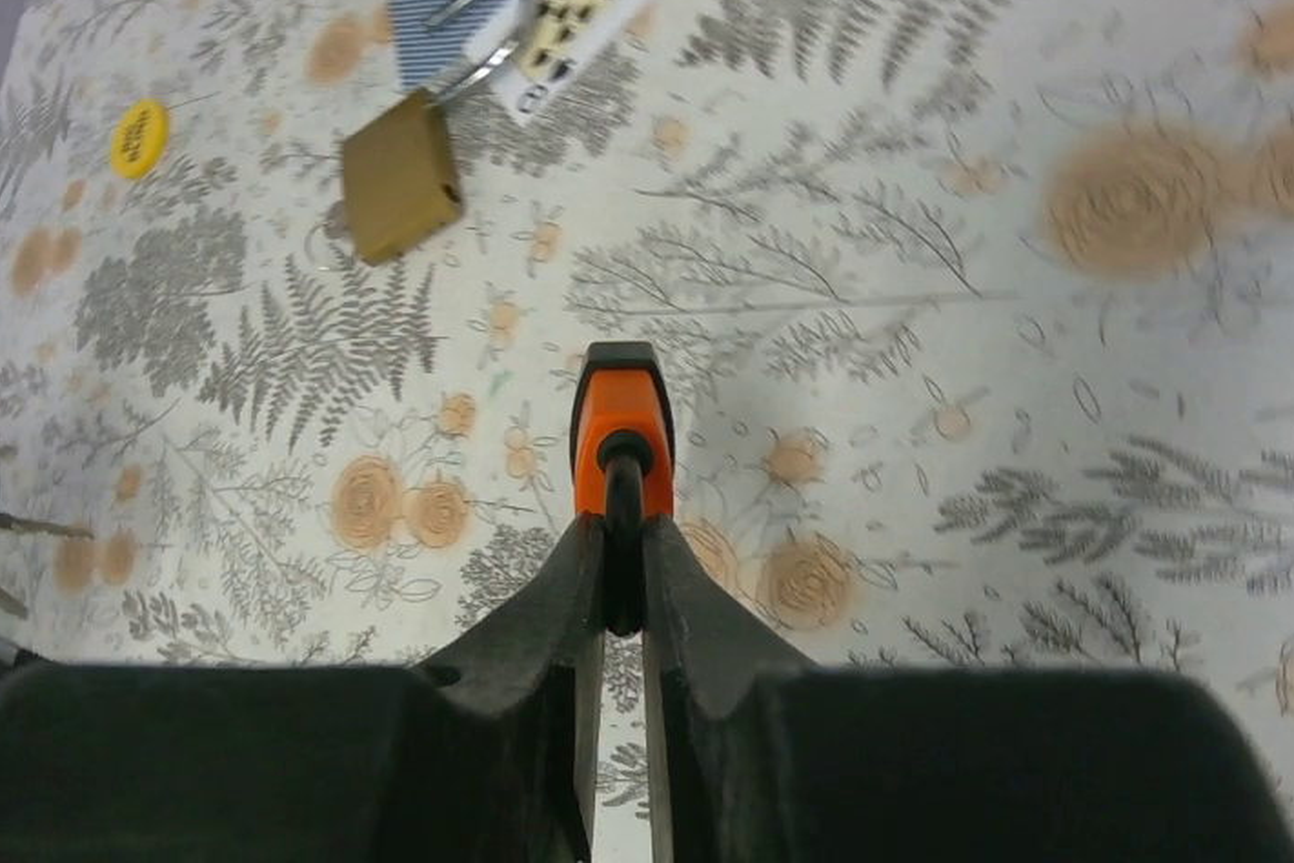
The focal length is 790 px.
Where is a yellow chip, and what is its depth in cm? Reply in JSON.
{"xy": [141, 135], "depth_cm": 46.7}
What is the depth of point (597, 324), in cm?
29.2
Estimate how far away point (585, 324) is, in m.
0.295
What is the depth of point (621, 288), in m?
0.291
